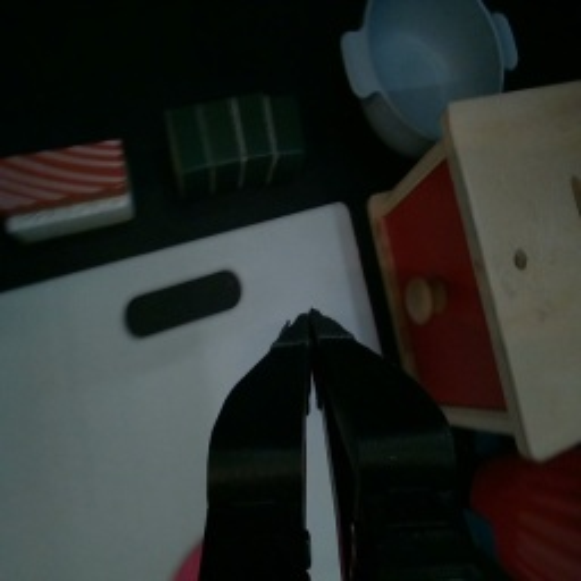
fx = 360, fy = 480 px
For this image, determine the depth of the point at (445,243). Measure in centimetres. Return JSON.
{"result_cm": 22.0}
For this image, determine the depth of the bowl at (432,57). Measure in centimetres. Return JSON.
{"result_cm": 32.3}
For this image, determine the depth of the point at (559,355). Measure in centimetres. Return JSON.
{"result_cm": 18.9}
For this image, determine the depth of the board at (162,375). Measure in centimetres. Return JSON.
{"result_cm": 24.2}
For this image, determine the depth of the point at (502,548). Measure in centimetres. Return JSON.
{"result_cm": 24.2}
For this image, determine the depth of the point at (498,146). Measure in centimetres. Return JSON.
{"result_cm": 19.9}
